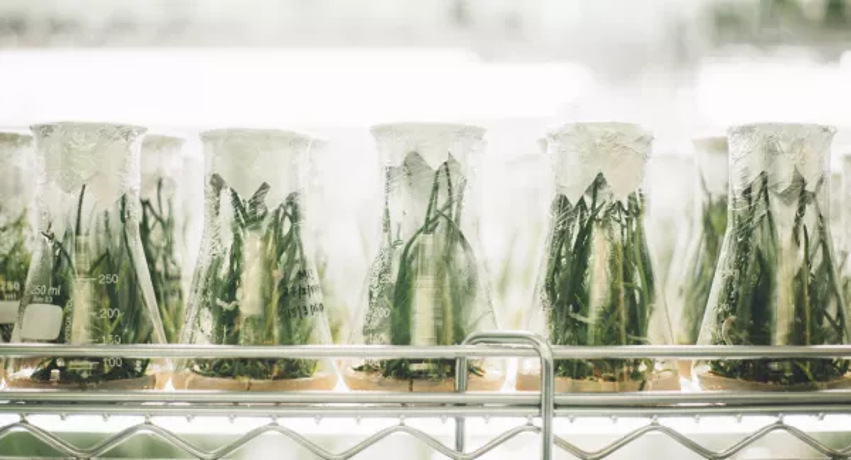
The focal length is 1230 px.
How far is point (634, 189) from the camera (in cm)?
64.8
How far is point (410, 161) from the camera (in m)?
0.65
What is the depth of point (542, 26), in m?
0.81
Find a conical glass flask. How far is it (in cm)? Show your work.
Pixel: (426, 263)
Opposite edges: (417, 391), (434, 124)
Span in the image = sqrt((434 - 417)^2 + (391 - 124)^2) = 268 px
True span ≈ 14.1 cm
Distance = focal length * true span / span in the image = 1230 * 14.1 / 268 = 64.7 cm
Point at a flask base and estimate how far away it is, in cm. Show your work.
Pixel: (253, 385)
Opposite edges: (172, 382), (335, 384)
Span in the image = sqrt((335 - 172)^2 + (384 - 382)^2) = 163 px
True span ≈ 8.4 cm
Distance = focal length * true span / span in the image = 1230 * 8.4 / 163 = 63.4 cm
